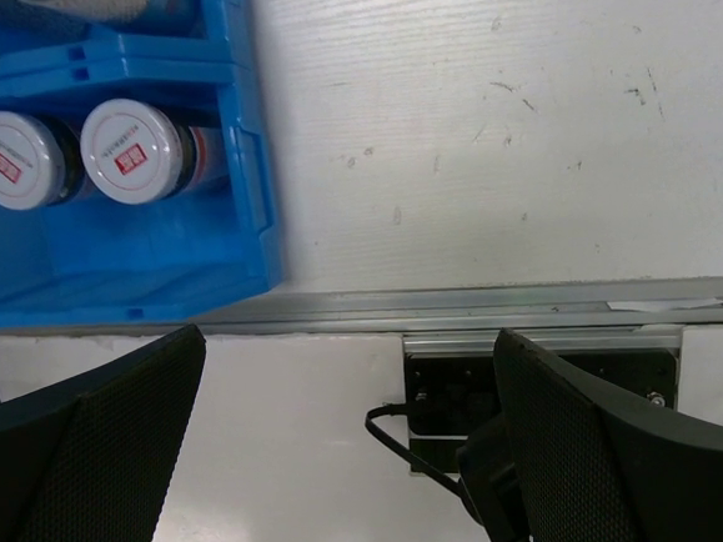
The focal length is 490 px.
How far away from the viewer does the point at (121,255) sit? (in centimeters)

43 centimeters.

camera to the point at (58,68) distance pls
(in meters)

0.28 meters.

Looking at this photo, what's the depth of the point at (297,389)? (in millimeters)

419 millimeters.

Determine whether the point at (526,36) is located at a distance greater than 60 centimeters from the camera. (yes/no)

No.

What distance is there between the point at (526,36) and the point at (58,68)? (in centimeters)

29 centimeters.

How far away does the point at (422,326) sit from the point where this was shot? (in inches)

15 inches.

